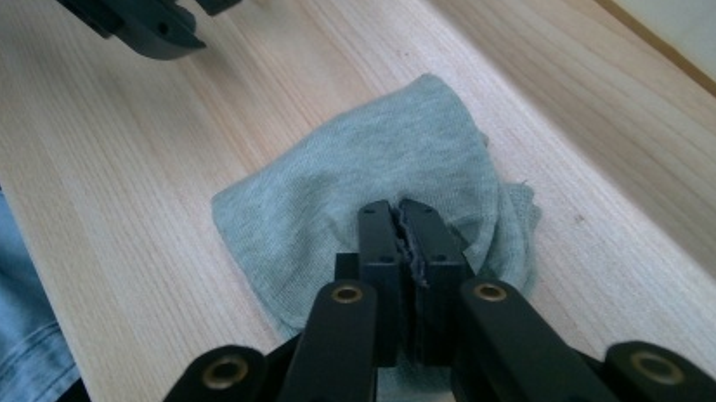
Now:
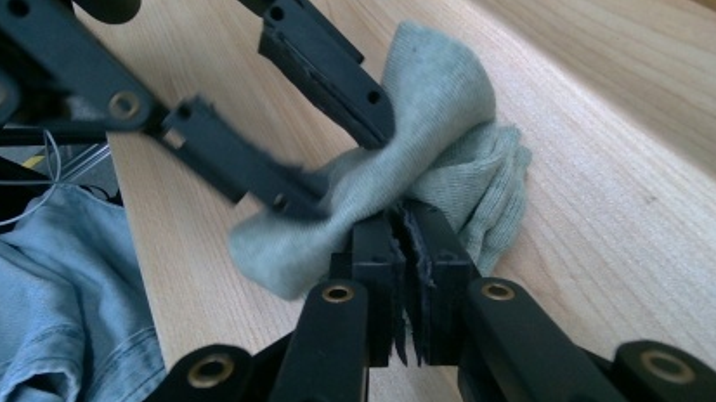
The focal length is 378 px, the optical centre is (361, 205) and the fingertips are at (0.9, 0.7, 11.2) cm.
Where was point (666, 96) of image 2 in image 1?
[596, 118]
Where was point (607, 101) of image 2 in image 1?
[547, 119]
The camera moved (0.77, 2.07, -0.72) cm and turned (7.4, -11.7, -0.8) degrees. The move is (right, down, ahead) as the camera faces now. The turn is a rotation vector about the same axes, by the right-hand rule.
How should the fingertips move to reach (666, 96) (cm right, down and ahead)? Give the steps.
Same point in image 1: (596, 118)
Lens distortion: small
Without the rotation = (596, 118) rotated by (-7.4, 11.7, 0.8) degrees = (714, 162)
Shift in y = 162 - 96 = 66 px
Pixels from centre = 162 - 205 = -43 px
Depth = (focal length * move down - pixels from centre * move ahead) / shift = (378 * 2.07 - (-43) * (-0.72)) / 66 = (782.46 - 30.96) / 66 = 751.5 / 66 = 11.4 cm
Right of the camera = (x - centre x) * depth / focal length = (666 - 361) * 11.4 / 378 = 9.2 cm
Down from the camera = (y - centre y) * depth / focal length = (96 - 205) * 11.4 / 378 = -3.3 cm
From the fingertips = (right, down, depth) - fingertips = (9.2, -3.3, 11.4) - (0.9, 0.7, 11.2) = (8.3, -4.0, 0.2) cm
Between the fingers? no
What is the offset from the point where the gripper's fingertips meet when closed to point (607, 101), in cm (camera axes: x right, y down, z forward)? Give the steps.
Same point in image 1: (547, 119)
Lens distortion: small
Without the rotation = (547, 119) rotated by (-7.4, 11.7, 0.8) degrees = (651, 165)
Shift in y = 165 - 101 = 64 px
Pixels from centre = 165 - 205 = -40 px
Depth = (focal length * move down - pixels from centre * move ahead) / shift = (378 * 2.07 - (-40) * (-0.72)) / 64 = (782.46 - 28.8) / 64 = 753.66 / 64 = 11.8 cm
Right of the camera = (x - centre x) * depth / focal length = (607 - 361) * 11.8 / 378 = 7.7 cm
Down from the camera = (y - centre y) * depth / focal length = (101 - 205) * 11.8 / 378 = -3.2 cm
From the fingertips = (right, down, depth) - fingertips = (7.7, -3.2, 11.8) - (0.9, 0.7, 11.2) = (6.8, -3.9, 0.6) cm
Between the fingers? no
